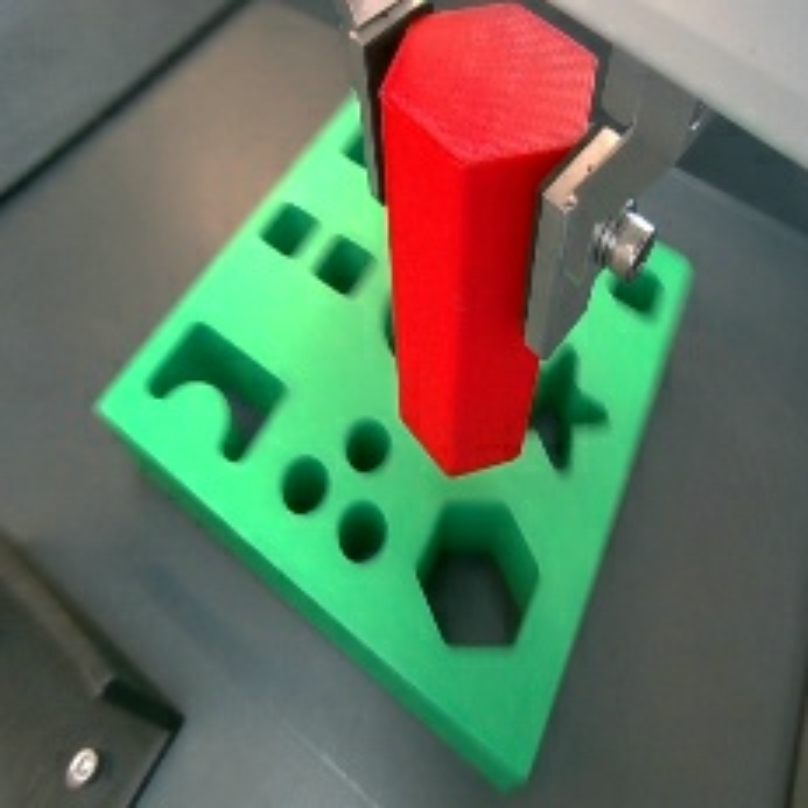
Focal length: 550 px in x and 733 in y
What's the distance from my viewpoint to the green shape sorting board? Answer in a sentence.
From the look of it, the green shape sorting board is 28.8 centimeters from the camera.
